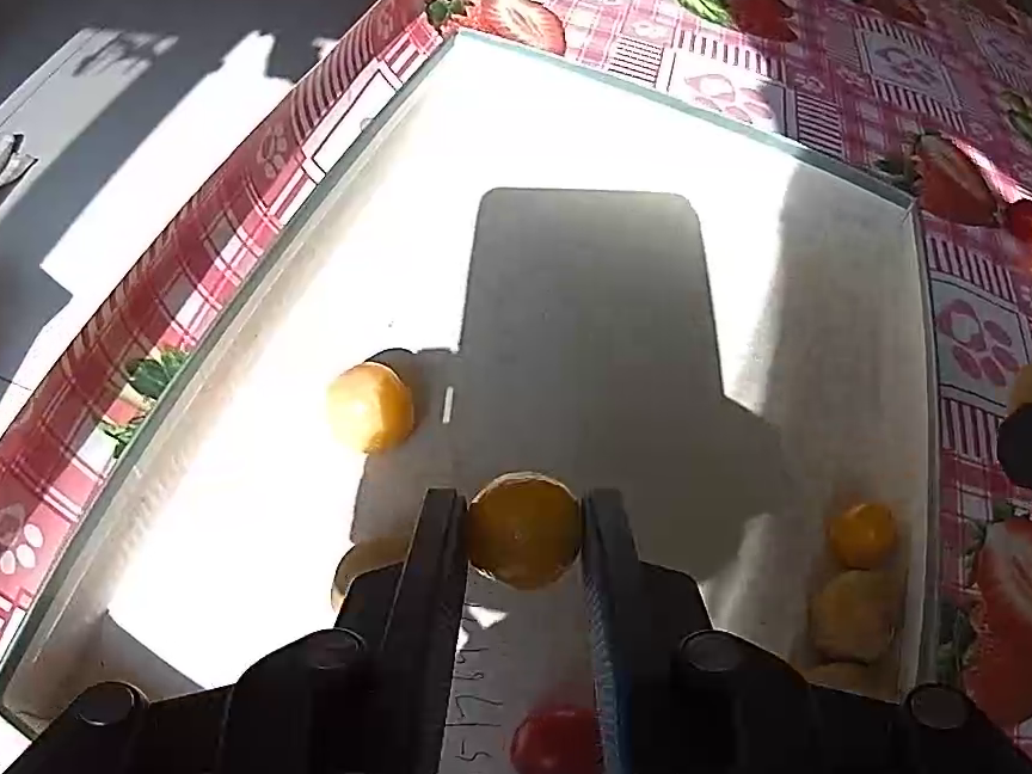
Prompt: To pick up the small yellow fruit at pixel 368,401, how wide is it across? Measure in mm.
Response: 24 millimetres

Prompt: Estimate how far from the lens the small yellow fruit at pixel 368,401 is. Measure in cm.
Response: 19.0 centimetres

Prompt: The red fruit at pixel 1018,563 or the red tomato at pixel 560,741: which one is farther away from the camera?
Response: the red fruit

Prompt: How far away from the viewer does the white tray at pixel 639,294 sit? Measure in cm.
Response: 25.4 centimetres

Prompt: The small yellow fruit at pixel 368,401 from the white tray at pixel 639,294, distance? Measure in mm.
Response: 108 millimetres

